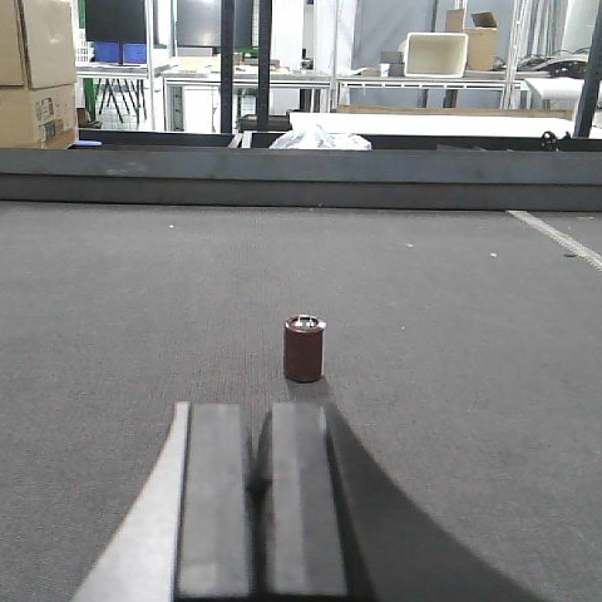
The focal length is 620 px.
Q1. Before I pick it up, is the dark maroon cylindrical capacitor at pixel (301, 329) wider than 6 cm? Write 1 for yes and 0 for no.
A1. 0

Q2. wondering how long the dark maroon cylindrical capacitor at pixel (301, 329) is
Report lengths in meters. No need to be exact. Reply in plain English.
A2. The estimate for the length of the dark maroon cylindrical capacitor at pixel (301, 329) is 0.05 m.

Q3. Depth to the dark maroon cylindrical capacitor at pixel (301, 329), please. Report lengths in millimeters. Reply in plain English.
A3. Along the camera's viewing axis, the dark maroon cylindrical capacitor at pixel (301, 329) is 431 mm out.

